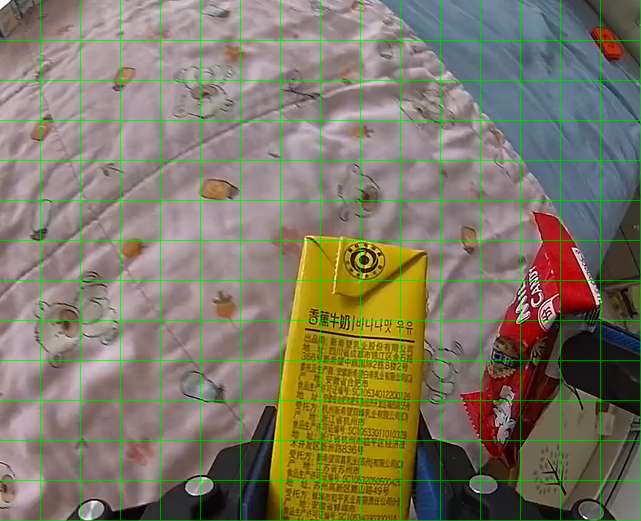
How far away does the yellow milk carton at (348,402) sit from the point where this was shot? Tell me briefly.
I'd estimate 8.9 cm.
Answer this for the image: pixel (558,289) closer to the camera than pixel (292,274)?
yep
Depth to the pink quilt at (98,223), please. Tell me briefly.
About 20.4 cm.
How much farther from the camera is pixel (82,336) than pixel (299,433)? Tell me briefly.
Looks like 9.7 cm.
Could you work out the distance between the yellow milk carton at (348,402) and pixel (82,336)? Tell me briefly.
Estimated: 17.4 cm.
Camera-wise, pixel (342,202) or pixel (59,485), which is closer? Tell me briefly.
Pixel (59,485) is closer.
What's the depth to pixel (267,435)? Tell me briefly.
It's about 9.2 cm away.
